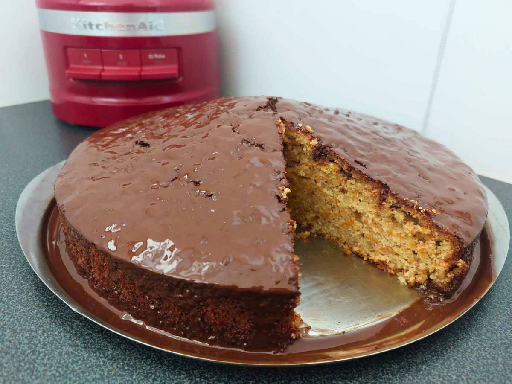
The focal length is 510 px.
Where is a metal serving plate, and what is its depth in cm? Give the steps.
Pixel: (320, 291)
Endpoints: (26, 258), (467, 309)
Span in pixels = √((467 - 26)² + (309 - 258)²) = 444 px
Real span ≈ 29.5 cm
Distance from the camera = focal length × real span / span in pixels = 510 × 29.5 / 444 = 33.9 cm
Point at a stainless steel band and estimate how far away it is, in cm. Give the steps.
Pixel: (126, 23)
Endpoints: (39, 22), (214, 23)
Span in pixels = √((214 - 39)² + (23 - 22)²) = 175 px
Real span ≈ 15.3 cm
Distance from the camera = focal length × real span / span in pixels = 510 × 15.3 / 175 = 44.6 cm
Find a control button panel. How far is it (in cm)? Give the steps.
Pixel: (122, 64)
Endpoints: (69, 64), (177, 64)
Span in pixels = 177 - 69 = 108 px
Real span ≈ 9.7 cm
Distance from the camera = focal length × real span / span in pixels = 510 × 9.7 / 108 = 45.8 cm
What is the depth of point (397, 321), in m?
0.316
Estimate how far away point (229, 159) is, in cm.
35.1
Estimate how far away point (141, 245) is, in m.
0.292
